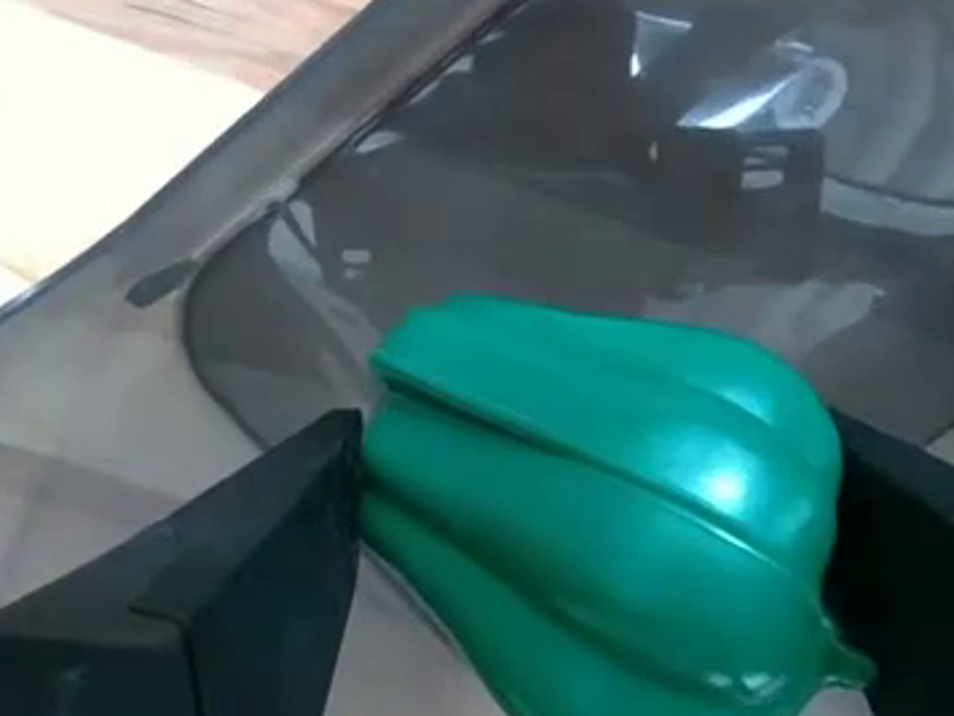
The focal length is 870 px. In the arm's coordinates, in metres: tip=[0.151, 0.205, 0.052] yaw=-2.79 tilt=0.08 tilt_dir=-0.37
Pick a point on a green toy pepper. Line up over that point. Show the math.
Green toy pepper: pixel (604, 451)
Spot straight below the gripper: (593, 445)
Gap right in the image ≈ 0.000 m
Gap up in the image ≈ 0.011 m
Image right, in the arm's axes = (cos(yaw), sin(yaw)) = (cos(-2.79), sin(-2.79)) = (-0.939, -0.344)
Image up, in the arm's axes = (-sin(yaw), cos(yaw)) = (0.344, -0.939)
Move = gap right * image right + gap up * image up = 0.000 * (-0.939, -0.344) + 0.011 * (0.344, -0.939) = (0.004, -0.010) m
Target = tip + move = (0.151, 0.205) + (0.004, -0.010) = (0.155, 0.195) m
Length of the move = sqrt(0.004^2 + (-0.010)^2) = 0.011 m
Already lined up (within 0.02 m)? 0.011 < 0.02, so yes
